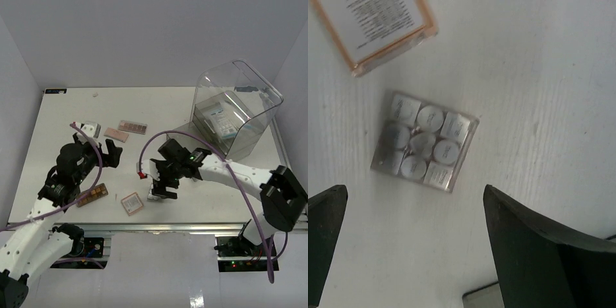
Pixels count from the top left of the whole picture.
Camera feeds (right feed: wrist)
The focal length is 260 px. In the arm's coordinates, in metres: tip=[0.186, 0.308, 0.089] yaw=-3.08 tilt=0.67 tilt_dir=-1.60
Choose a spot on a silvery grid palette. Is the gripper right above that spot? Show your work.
Silvery grid palette: pixel (424, 142)
Spot straight below the gripper: (412, 165)
Error right in the picture: about 0.009 m
Error up in the picture: about 0.018 m
Picture right, in the arm's axes = (cos(yaw), sin(yaw)) = (cos(-3.08), sin(-3.08)) = (-0.998, -0.062)
Picture up, in the arm's axes = (-sin(yaw), cos(yaw)) = (0.062, -0.998)
Move = error right * picture right + error up * picture up = 0.009 * (-0.998, -0.062) + 0.018 * (0.062, -0.998) = (-0.008, -0.019) m
New position = tip + move = (0.186, 0.308) + (-0.008, -0.019) = (0.178, 0.289) m
Length of the move = sqrt((-0.008)^2 + (-0.019)^2) = 0.021 m
Lined up (within 0.02 m)? 0.021 >= 0.02, so no
